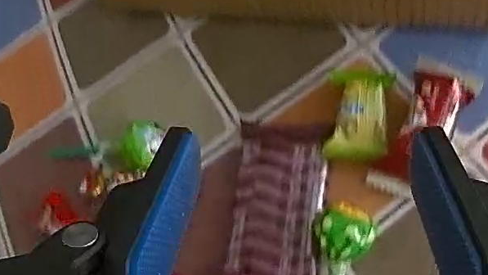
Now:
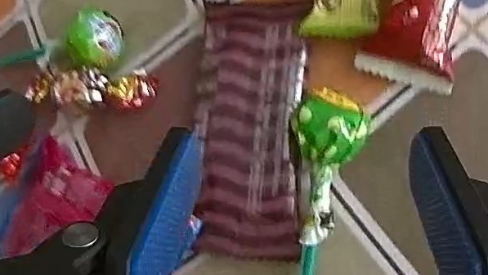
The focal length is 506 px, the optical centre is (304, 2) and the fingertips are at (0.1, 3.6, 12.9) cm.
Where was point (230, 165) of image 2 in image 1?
[262, 258]
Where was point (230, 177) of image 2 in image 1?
[261, 267]
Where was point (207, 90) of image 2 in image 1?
[244, 196]
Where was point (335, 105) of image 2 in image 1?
[351, 216]
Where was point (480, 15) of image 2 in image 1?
[471, 140]
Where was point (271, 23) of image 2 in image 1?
[298, 143]
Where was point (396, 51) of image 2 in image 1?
[400, 169]
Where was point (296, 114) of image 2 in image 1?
[318, 221]
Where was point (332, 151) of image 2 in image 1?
[347, 251]
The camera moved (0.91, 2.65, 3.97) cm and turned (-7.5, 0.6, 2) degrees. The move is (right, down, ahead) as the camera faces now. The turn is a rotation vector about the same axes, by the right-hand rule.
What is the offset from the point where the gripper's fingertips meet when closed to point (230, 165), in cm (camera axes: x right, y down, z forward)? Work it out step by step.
Same point in image 1: (262, 258)
Lens distortion: noticeable, but triangulation still works here
Corrected for the turn = (262, 258) rotated by (7.5, -0.6, -2) degrees = (266, 181)
Shift in x = 266 − 230 = 36 px
Pixels from centre = 266 − 304 = -38 px
Depth = (focal length × move right − pixels from centre × move ahead) / shift = (506 × 0.91 − (-38) × 3.97) / 36 = (460.46 − (-150.86)) / 36 = 611.32 / 36 = 17.0 cm
Right of the camera ≈ -2.6 cm
Down from the camera ≈ 5.7 cm
Offset = (right, down, depth) − fingertips = (-2.6, 5.7, 17.0) − (0.1, 3.6, 12.9) = (-2.7, 2.1, 4.1) cm
Between the fingers? no
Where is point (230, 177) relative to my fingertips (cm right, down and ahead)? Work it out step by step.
Same point in image 1: (261, 267)
Lens distortion: noticeable, but triangulation still works here
Corrected for the turn = (261, 267) rotated by (7.5, -0.6, -2) degrees = (266, 189)
Shift in x = 266 − 230 = 36 px
Pixels from centre = 266 − 304 = -38 px
Depth = (focal length × move right − pixels from centre × move ahead) / shift = (506 × 0.91 − (-38) × 3.97) / 36 = (460.46 − (-150.86)) / 36 = 611.32 / 36 = 17.0 cm
Right of the camera ≈ -2.6 cm
Down from the camera ≈ 6.2 cm
Offset = (right, down, depth) − fingertips = (-2.6, 6.2, 17.0) − (0.1, 3.6, 12.9) = (-2.7, 2.6, 4.1) cm
Between the fingers? no
